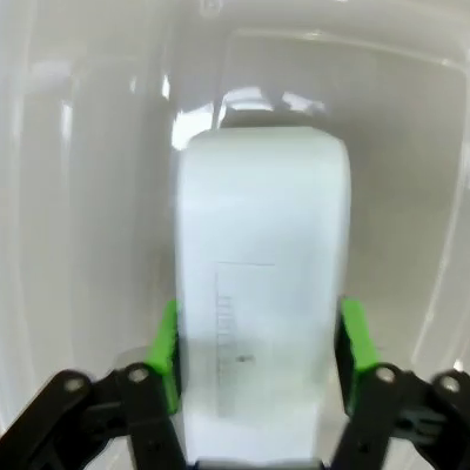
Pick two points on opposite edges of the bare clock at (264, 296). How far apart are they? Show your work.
Actual span ~ 4.9 cm
Edges: (176, 296), (337, 296)
Span in pixels = 337 - 176 = 161 px
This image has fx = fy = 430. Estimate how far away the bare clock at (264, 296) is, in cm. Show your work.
Depth = focal length * actual span / span in pixels = 430 * 4.9 / 161 = 13.1 cm
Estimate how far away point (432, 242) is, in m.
0.19
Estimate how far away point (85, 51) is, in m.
0.18
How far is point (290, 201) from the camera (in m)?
0.12
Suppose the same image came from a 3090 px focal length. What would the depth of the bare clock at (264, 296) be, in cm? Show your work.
Depth = focal length * actual span / span in pixels = 3090 * 4.9 / 161 = 94.0 cm
